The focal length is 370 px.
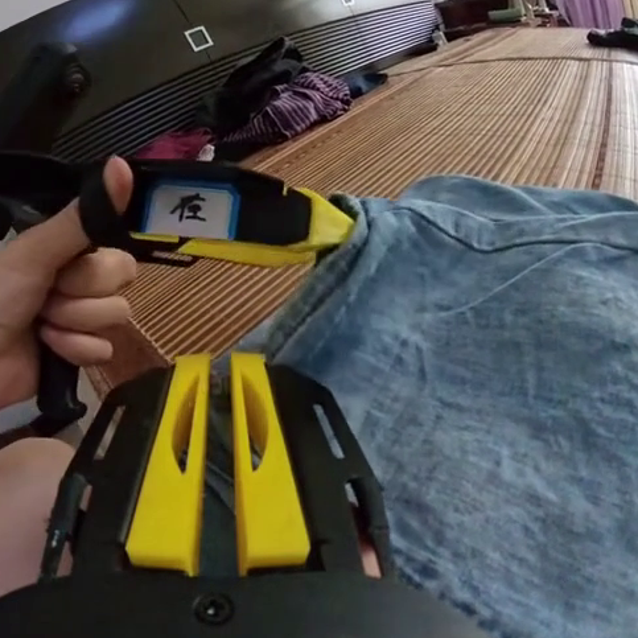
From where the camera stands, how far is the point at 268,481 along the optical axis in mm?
73

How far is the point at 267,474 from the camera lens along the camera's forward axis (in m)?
0.074

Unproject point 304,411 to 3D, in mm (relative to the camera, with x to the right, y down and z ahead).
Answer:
(-3, 23, 94)

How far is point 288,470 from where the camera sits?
76 millimetres

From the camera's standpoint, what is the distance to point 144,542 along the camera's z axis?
5.5 centimetres

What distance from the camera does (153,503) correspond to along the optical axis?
2.47 inches

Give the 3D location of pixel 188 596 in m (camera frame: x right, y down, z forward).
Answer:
(-0.017, 0.041, 0.044)

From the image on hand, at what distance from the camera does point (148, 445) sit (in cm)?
7.5

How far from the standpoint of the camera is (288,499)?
7.0cm

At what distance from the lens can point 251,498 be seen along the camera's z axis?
0.068 metres

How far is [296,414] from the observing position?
3.64 inches

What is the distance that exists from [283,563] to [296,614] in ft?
0.048

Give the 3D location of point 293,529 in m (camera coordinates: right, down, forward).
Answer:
(-0.003, 0.039, 0.064)

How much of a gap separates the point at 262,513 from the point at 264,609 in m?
0.022

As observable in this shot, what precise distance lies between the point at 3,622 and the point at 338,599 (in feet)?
0.167
